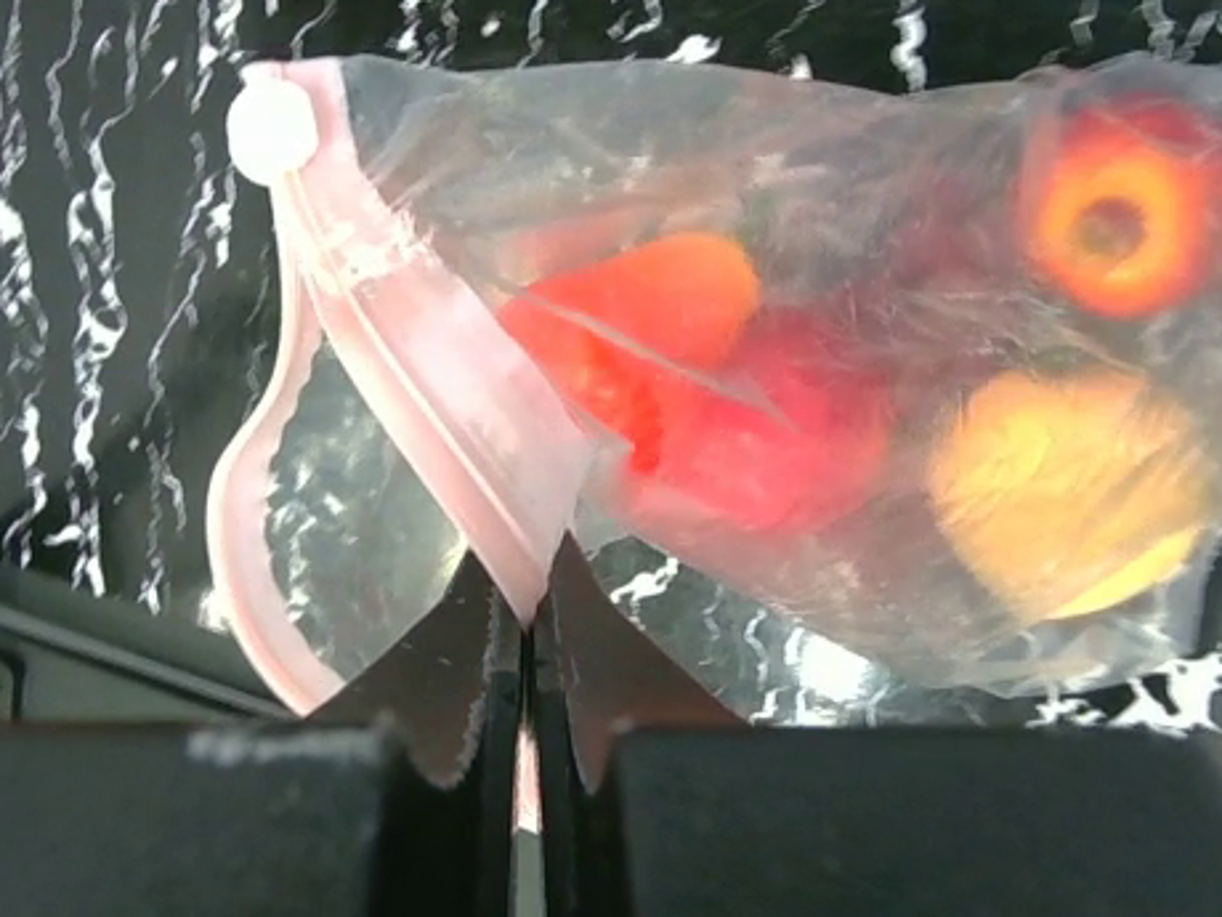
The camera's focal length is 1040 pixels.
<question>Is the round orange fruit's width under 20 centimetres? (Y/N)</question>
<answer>Y</answer>
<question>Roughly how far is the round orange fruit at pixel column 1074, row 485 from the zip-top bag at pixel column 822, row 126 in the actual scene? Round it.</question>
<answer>16 centimetres</answer>
